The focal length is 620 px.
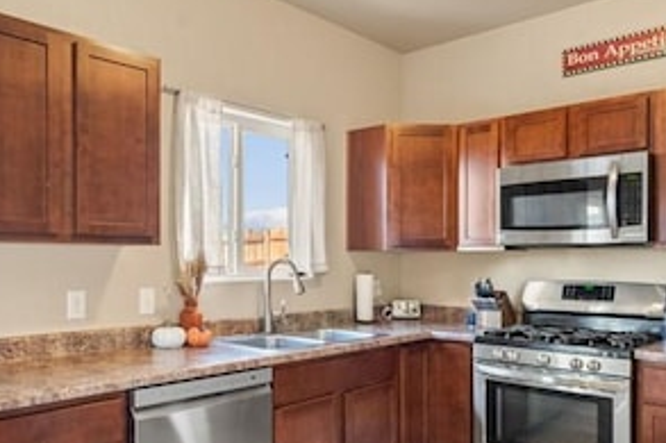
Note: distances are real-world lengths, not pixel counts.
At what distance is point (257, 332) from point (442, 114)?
2.11m

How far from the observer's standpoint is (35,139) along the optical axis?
2278 millimetres

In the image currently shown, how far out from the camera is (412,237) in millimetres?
3973

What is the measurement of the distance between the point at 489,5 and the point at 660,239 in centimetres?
172

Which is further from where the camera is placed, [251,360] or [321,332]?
[321,332]

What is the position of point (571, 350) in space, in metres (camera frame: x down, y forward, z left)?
(0.64, 3.00, -1.17)

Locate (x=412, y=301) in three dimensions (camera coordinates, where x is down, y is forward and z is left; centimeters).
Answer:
(58, 439, -57)

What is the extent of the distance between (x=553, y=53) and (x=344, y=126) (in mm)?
1388

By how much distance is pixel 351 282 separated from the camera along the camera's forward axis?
4168 millimetres

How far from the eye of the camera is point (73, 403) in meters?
2.00

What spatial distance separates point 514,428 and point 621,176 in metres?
1.42

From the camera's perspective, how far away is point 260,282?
11.7 ft

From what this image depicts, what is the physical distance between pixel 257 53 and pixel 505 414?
2450mm

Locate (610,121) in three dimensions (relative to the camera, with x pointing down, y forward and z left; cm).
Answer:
(-51, 335, -147)

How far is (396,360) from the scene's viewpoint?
11.3ft

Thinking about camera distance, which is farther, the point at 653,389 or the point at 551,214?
the point at 551,214

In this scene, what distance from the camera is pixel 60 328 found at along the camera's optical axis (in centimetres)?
263

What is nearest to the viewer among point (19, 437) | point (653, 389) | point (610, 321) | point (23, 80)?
point (19, 437)

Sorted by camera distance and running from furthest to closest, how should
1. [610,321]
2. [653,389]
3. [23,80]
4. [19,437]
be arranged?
[610,321] > [653,389] > [23,80] > [19,437]

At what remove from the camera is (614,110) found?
10.9 feet

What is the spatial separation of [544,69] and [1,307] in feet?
11.0

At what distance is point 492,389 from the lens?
3.29m

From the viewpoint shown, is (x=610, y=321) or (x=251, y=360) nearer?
(x=251, y=360)
